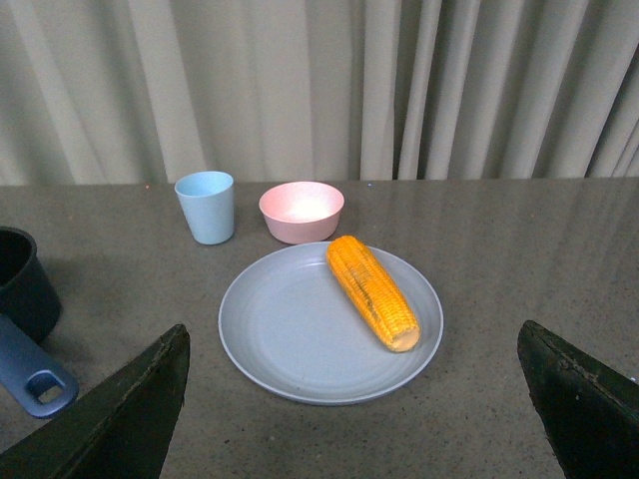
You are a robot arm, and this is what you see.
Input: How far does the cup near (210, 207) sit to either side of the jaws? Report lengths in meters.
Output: left 0.150 m
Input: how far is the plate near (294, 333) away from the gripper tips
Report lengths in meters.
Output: approximately 0.319 m
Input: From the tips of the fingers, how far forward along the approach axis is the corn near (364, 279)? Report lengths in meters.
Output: approximately 0.260 m
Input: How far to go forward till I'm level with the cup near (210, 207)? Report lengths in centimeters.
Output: approximately 39.0 cm
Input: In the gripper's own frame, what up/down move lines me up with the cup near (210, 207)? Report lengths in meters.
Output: down 0.145 m
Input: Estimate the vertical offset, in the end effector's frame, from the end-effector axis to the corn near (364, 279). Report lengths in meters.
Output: down 0.167 m
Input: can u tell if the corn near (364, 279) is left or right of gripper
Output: right
